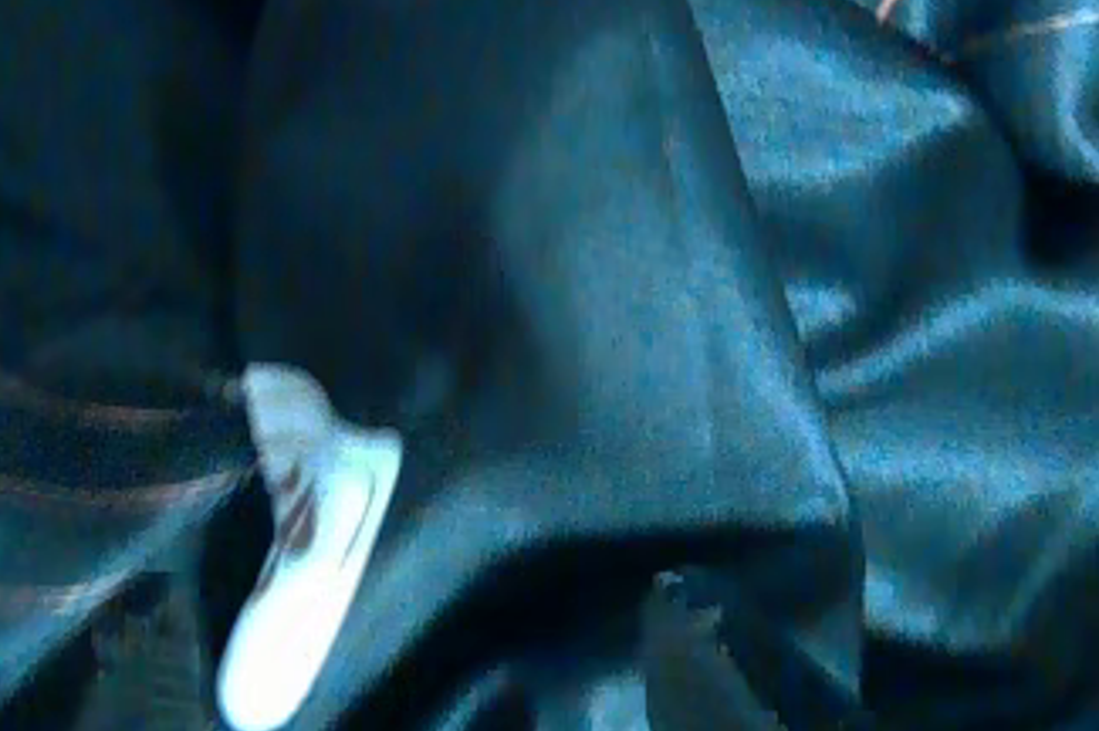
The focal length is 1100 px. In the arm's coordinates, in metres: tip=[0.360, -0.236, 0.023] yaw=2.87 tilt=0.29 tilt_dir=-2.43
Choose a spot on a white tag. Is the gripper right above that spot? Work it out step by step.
White tag: pixel (292, 593)
Going straight down, the gripper lands at: (393, 556)
Gap right in the picture ≈ -0.011 m
Gap up in the picture ≈ -0.002 m
Picture right, in the arm's axes = (cos(yaw), sin(yaw)) = (cos(2.87), sin(2.87)) = (-0.963, 0.268)
Picture up, in the arm's axes = (-sin(yaw), cos(yaw)) = (-0.268, -0.963)
Move = gap right · picture right + gap up · picture up = -0.011 · (-0.963, 0.268) + (-0.002) · (-0.268, -0.963) = (0.011, -0.001) m
Target = tip + move = (0.360, -0.236) + (0.011, -0.001) = (0.371, -0.237) m
Distance to move = √(0.011² + (-0.001)²) = 0.011 m
Lined up (within 0.02 m)? 0.011 < 0.02, so yes
